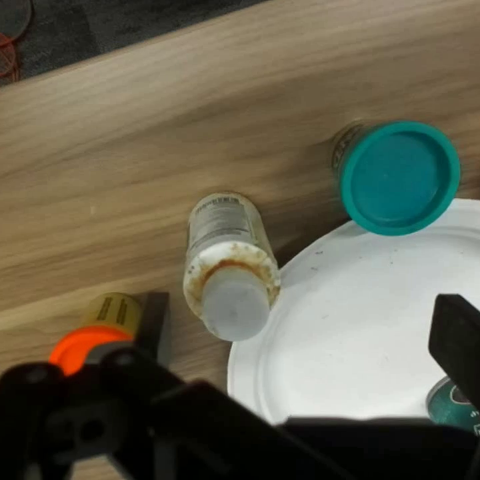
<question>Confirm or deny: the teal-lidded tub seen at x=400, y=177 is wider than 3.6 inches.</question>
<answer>No</answer>
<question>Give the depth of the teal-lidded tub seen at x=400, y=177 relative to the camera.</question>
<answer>0.212 meters</answer>
